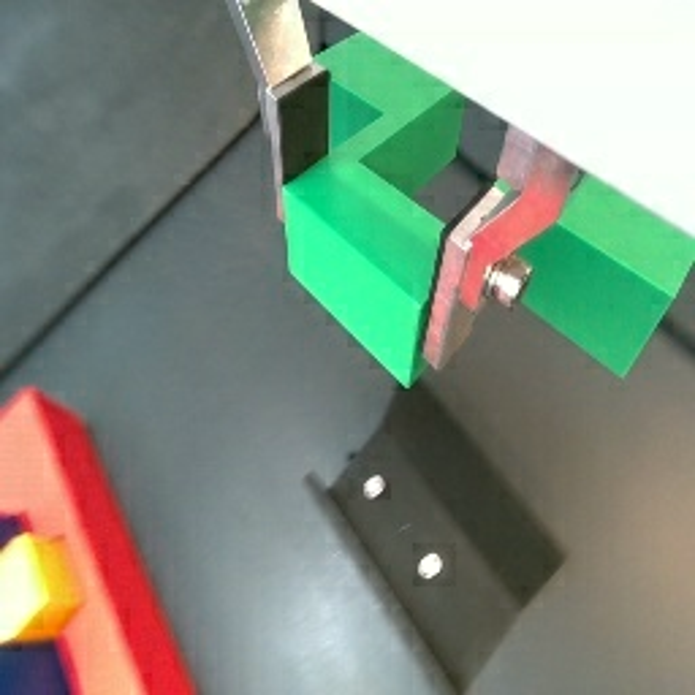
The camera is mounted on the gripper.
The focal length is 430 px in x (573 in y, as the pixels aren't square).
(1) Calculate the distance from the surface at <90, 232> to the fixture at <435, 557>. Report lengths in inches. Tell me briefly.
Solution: Best guess: 14.5 inches.
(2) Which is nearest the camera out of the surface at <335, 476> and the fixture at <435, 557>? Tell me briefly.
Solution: the fixture at <435, 557>
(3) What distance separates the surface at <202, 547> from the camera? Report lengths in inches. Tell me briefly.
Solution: The depth is 11.9 inches.
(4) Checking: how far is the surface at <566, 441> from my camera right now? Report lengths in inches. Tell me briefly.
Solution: Depth: 10.9 inches.
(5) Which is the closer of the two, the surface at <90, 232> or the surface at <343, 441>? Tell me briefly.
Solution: That's the surface at <343, 441>.
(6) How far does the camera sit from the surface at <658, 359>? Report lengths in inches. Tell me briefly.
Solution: Approximately 11.1 inches.
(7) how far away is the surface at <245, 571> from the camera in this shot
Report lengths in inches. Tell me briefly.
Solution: Maybe 11.4 inches.
